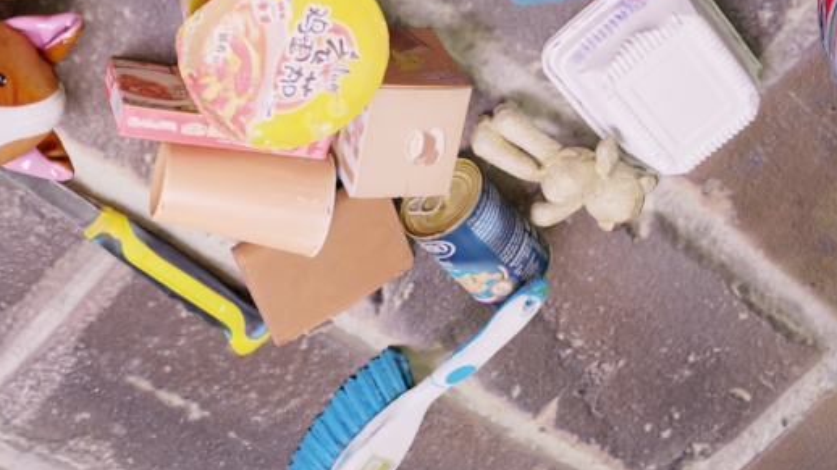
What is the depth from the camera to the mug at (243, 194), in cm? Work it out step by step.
Opposite edges: (149, 187), (333, 209)
Actual size across the line of sight ≈ 13.4 cm
Size in pixels = sqrt((333 - 149)^2 + (209 - 187)^2) = 185 px
Focal length ≈ 1480 px
Depth = focal length * actual size / size in pixels = 1480 * 13.4 / 185 = 107.2 cm
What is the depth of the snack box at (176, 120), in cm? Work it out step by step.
Opposite edges: (111, 112), (331, 140)
Actual size across the line of sight ≈ 15.7 cm
Size in pixels = sqrt((331 - 111)^2 + (140 - 112)^2) = 222 px
Depth = focal length * actual size / size in pixels = 1480 * 15.7 / 222 = 104.7 cm
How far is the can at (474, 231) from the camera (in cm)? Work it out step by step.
Opposite edges: (408, 198), (504, 301)
Actual size across the line of sight ≈ 11.2 cm
Size in pixels = sqrt((504 - 408)^2 + (301 - 198)^2) = 141 px
Depth = focal length * actual size / size in pixels = 1480 * 11.2 / 141 = 117.6 cm
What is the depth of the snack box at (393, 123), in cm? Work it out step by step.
Opposite edges: (402, 27), (402, 197)
Actual size across the line of sight ≈ 12.5 cm
Size in pixels = 197 - 27 = 170 px
Depth = focal length * actual size / size in pixels = 1480 * 12.5 / 170 = 108.8 cm
